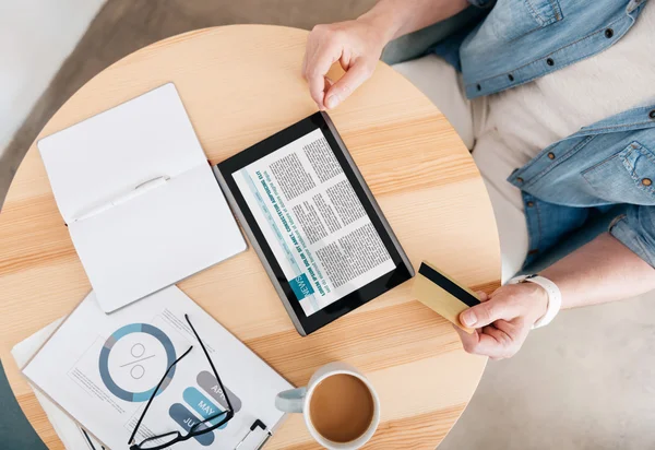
[request] Camera-to-white pen at (126, 197) range in cm?
[reply] 76.8
[request] What distance is the tablet computer at (312, 222) from the camera at in cm?
[reply] 78.9
[request] How far is the point at (534, 9) to the white pen at (126, 197) in cm?
[reply] 56.6
[request] Estimate how far from the lens the white open notebook at (140, 197) is. [cm]
[reply] 77.9
[request] What is the Euclidean distance between the tablet computer at (312, 222) and the white open notebook at (140, 197) in cm?
[reply] 21.3
[request] Tell me the distance from the viewpoint to the credit card at (443, 294). [cm]
[reply] 75.3
